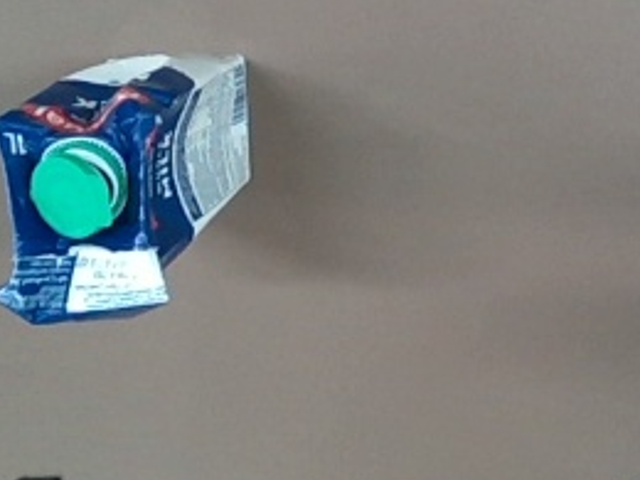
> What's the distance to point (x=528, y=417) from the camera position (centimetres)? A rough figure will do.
Somewhere near 57 centimetres.
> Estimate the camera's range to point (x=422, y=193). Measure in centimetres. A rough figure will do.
The depth is 53 centimetres.
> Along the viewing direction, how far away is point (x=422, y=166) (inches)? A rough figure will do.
About 21 inches.
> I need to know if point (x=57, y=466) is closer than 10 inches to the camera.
No
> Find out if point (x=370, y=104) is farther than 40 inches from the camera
No
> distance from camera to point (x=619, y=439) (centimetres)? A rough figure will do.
Roughly 57 centimetres from the viewpoint.
